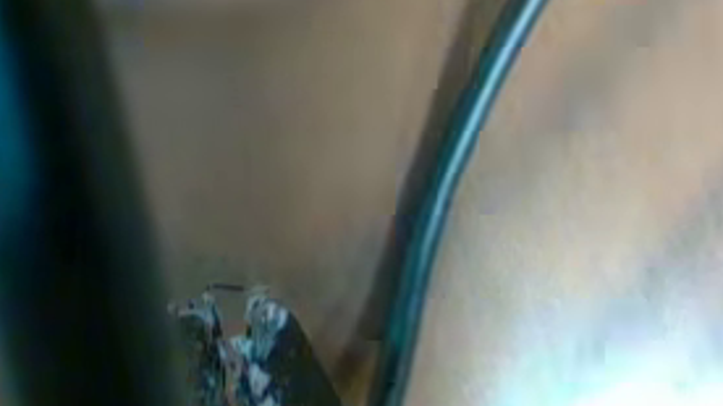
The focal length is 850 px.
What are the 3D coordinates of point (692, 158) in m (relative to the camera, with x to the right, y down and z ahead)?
(0.046, -0.007, 0.128)

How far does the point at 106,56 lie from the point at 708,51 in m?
0.088

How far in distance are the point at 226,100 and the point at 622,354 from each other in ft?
0.217

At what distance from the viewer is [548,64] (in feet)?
0.419

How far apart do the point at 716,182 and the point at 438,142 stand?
0.038m

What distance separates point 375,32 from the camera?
5.00 inches

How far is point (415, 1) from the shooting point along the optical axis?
0.417ft

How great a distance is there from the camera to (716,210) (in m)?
0.128

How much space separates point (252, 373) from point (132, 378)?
0.168 feet

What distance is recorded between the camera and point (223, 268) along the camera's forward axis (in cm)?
12.7

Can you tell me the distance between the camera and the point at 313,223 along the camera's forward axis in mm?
127

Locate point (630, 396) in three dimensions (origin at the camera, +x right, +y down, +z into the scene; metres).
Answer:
(0.036, 0.026, 0.128)

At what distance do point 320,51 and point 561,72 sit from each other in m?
0.035

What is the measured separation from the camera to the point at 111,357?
12.5 centimetres

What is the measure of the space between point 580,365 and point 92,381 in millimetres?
70

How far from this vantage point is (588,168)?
0.420ft

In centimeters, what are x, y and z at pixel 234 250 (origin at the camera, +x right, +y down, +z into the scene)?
(-1.9, 0.7, 12.7)

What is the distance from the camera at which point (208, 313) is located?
0.127 metres
